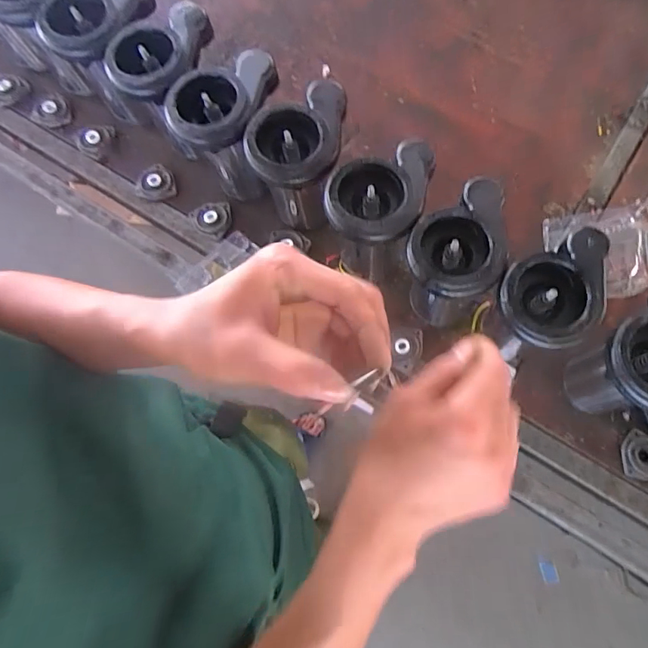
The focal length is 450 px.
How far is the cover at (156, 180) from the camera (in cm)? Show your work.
Edges: (136, 183), (176, 183)
Real size ≈ 7.0 cm
Apparent size = 176 − 136 = 40 px
Depth = focal length × real size ÷ apparent size = 450 × 7.0 ÷ 40 = 78.8 cm
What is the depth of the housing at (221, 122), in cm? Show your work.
Edges: (245, 50), (245, 201)
Real size ≈ 23.8 cm
Apparent size = 201 − 50 = 151 px
Depth = focal length × real size ÷ apparent size = 450 × 23.8 ÷ 151 = 70.9 cm
